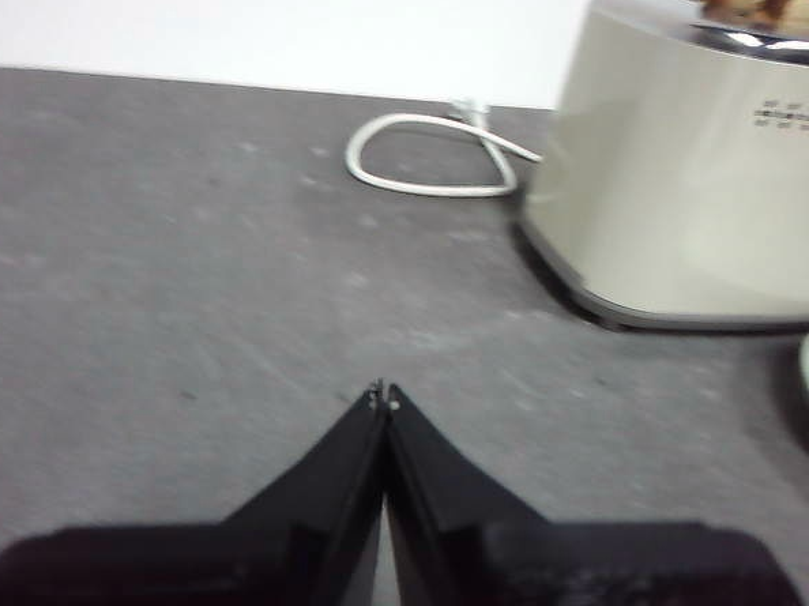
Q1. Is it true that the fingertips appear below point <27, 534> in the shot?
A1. No.

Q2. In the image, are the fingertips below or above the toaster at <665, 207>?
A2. The fingertips appear below the toaster at <665, 207> in the image.

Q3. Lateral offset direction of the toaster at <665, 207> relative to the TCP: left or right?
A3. Confirmed: right.

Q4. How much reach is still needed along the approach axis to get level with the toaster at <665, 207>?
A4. Approx. 214 mm.

